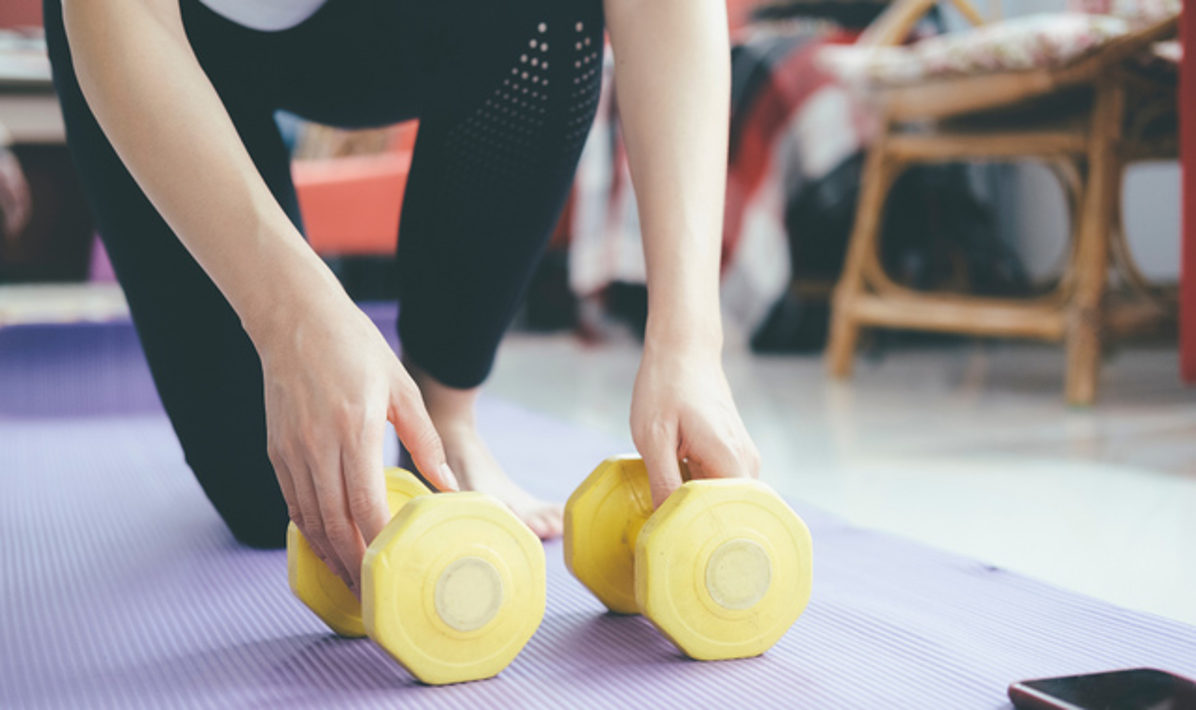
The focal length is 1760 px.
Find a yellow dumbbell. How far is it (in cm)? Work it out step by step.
Location: (434, 583)
Opposite edges: (288, 572), (544, 591)
Size in the image = √((544 - 288)² + (591 - 572)²) = 257 px
True size ≈ 13.8 cm
Distance from the camera = focal length × true size / size in the image = 1760 × 13.8 / 257 = 94.5 cm
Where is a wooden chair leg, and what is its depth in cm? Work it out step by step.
Location: (1096, 245)
Opposite edges: (1077, 402), (1110, 77)
Size in the image = √((1110 - 1077)² + (402 - 77)²) = 327 px
True size ≈ 39.3 cm
Distance from the camera = focal length × true size / size in the image = 1760 × 39.3 / 327 = 211.5 cm
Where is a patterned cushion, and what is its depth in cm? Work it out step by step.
Location: (982, 49)
Opposite edges: (828, 68), (1161, 0)
Size in the image = √((1161 - 828)² + (68 - 0)²) = 340 px
True size ≈ 41.3 cm
Distance from the camera = focal length × true size / size in the image = 1760 × 41.3 / 340 = 213.8 cm
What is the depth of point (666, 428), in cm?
99.1
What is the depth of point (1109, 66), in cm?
204.8
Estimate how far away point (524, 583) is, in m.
0.962
